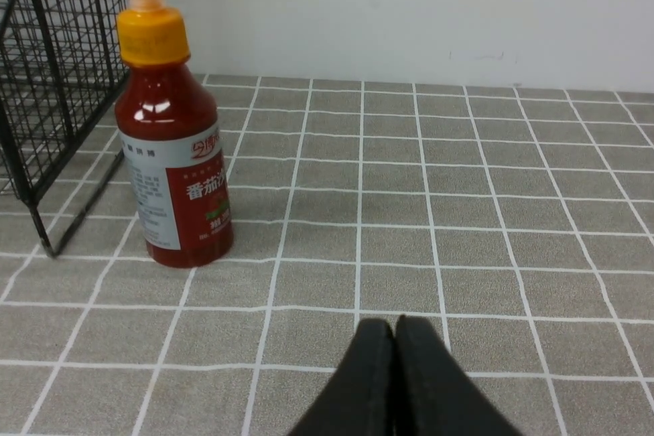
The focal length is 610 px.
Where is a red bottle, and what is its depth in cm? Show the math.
Location: (166, 116)
Edges: (116, 121), (212, 99)
Size in pixels = sqrt((212 - 116)^2 + (121 - 99)^2) = 98 px
Actual size ≈ 5.1 cm
Depth = focal length * actual size / size in pixels = 610 * 5.1 / 98 = 31.7 cm
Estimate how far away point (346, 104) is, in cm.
57.5
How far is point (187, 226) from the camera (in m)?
0.355
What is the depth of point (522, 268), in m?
0.400
